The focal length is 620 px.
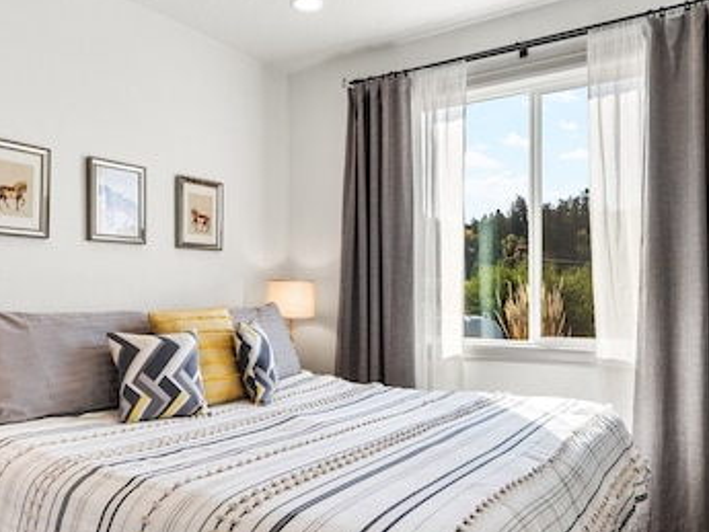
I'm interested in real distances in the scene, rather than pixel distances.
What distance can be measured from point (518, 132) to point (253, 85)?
177cm

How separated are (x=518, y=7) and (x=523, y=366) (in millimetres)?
1971

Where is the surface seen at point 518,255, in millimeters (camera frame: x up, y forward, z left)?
(49, 3620, -934)

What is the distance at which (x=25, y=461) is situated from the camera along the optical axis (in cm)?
176

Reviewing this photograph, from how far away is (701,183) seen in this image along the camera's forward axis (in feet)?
9.57

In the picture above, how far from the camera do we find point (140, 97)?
340 centimetres

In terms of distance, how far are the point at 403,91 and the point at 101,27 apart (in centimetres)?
173

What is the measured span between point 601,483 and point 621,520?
21 centimetres

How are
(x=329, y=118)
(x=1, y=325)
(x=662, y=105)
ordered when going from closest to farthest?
(x=1, y=325), (x=662, y=105), (x=329, y=118)

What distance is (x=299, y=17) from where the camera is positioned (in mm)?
3617

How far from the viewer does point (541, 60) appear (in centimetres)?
352

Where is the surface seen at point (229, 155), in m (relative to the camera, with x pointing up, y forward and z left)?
(0.71, 4.00, 0.82)

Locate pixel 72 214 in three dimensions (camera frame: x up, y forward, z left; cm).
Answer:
(25, 302, 140)

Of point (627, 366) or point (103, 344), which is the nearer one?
point (103, 344)

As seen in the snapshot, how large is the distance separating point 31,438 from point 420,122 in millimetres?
2782

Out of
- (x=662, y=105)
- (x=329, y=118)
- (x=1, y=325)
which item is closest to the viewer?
(x=1, y=325)

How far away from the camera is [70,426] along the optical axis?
2.12 meters

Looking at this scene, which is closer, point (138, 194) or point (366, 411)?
point (366, 411)

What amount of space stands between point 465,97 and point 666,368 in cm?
183

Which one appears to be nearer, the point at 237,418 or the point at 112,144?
the point at 237,418

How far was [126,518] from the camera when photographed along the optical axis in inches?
56.6

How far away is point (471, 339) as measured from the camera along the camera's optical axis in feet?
12.1

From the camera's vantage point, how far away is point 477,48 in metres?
3.73
